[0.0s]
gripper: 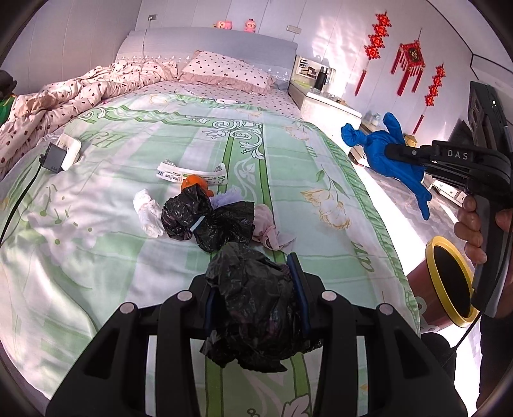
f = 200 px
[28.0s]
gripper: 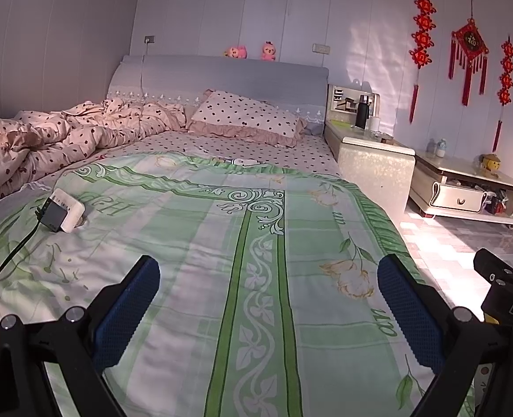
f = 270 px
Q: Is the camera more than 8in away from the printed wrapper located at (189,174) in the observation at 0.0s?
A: Yes.
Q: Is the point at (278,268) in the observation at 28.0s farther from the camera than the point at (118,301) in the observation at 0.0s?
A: Yes.
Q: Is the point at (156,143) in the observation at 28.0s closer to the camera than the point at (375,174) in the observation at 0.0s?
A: Yes.
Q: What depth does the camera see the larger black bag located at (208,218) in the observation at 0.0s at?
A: 9.9in.
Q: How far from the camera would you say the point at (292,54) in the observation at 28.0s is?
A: 85.5in.
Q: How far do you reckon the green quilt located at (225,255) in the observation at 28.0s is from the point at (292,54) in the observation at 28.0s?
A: 88.5in.
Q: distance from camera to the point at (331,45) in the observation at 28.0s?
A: 82.1in.
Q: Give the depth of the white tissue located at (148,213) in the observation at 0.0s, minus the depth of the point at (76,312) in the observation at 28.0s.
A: 6.5in.
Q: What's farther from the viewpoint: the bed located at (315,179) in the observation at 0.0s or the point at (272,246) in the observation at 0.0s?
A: The bed located at (315,179) in the observation at 0.0s.
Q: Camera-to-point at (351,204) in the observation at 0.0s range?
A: 15.3in.
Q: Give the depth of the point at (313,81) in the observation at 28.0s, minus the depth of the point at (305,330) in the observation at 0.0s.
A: 78.0in.
